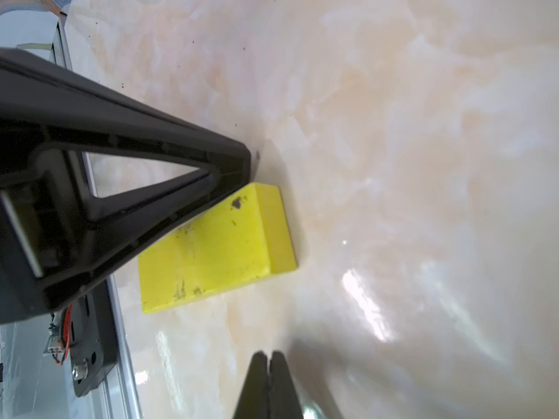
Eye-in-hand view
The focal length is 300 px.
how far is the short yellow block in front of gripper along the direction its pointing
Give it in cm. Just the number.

2.1

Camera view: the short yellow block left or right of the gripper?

left

